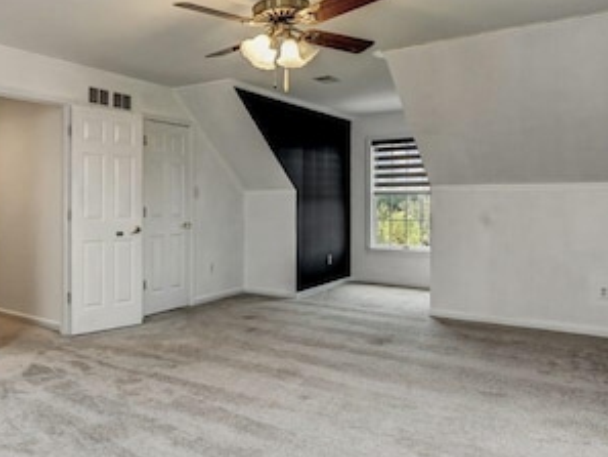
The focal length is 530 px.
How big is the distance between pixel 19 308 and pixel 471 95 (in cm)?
477

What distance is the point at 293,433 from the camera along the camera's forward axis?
297cm

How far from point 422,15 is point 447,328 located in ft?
10.00

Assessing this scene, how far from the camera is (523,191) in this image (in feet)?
19.7

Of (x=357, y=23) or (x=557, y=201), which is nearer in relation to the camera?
(x=357, y=23)

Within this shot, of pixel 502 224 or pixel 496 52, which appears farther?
pixel 502 224

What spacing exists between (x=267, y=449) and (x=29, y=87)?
11.0ft

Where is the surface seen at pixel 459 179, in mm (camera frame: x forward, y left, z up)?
(6126, -1513, 542)

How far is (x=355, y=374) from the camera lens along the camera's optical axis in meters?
4.07

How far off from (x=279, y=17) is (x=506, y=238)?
13.1 feet

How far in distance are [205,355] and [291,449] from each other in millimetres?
1640

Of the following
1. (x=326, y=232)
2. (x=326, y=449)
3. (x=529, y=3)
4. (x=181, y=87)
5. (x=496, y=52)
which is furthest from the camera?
(x=326, y=232)

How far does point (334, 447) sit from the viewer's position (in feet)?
9.36

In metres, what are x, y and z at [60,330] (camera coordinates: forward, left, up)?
(4.60, 2.27, -0.96)

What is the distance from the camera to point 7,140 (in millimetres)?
4931

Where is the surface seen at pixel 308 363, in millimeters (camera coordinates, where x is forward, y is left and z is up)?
(4225, 26, -1008)

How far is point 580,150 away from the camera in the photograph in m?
5.45

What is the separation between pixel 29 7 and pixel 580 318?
5526mm

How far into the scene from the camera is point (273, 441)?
9.31ft

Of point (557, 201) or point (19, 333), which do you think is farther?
point (557, 201)

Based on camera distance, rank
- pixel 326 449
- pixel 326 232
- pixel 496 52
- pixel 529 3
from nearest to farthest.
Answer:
pixel 326 449 < pixel 529 3 < pixel 496 52 < pixel 326 232

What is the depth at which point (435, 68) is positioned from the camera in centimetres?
488

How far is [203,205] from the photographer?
6.49 m
